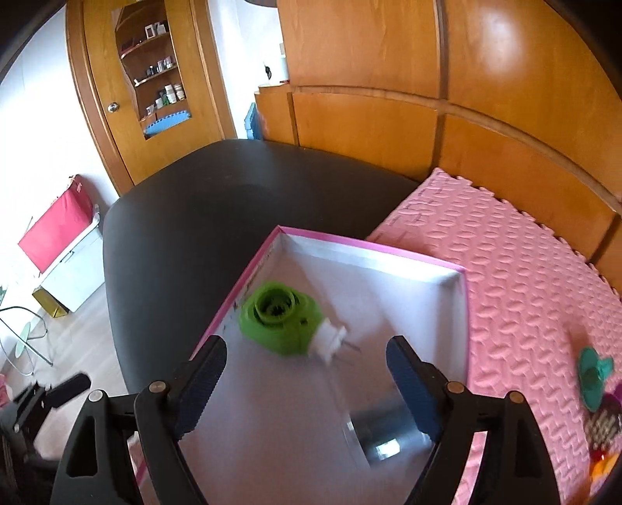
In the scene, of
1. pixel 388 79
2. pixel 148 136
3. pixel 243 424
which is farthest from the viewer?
pixel 148 136

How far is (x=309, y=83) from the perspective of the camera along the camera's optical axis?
1.434 feet

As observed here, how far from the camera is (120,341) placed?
249 millimetres

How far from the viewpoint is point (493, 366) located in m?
0.150

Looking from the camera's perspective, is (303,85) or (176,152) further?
(176,152)

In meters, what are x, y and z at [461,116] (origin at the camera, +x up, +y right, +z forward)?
(0.259, 0.260, 0.274)

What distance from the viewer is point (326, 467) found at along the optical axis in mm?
121

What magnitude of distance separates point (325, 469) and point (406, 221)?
0.894 feet

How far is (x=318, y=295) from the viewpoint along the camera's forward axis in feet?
0.693

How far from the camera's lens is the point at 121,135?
104.4cm

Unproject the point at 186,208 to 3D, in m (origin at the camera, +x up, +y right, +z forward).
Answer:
(0.129, -0.246, 0.436)

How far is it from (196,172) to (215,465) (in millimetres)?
648

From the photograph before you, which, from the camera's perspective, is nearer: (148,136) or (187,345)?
(187,345)

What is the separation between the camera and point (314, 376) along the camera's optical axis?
167 millimetres

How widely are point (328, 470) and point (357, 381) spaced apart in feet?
0.234

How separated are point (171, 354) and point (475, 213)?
43.4 cm

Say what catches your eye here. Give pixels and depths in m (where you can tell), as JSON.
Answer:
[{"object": "door", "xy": [129, 116], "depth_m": 1.009}, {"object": "flat pink box", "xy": [374, 246], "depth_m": 0.209}, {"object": "bumpy pink mat", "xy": [525, 272]}]

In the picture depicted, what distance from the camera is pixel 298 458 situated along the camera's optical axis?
12.7cm
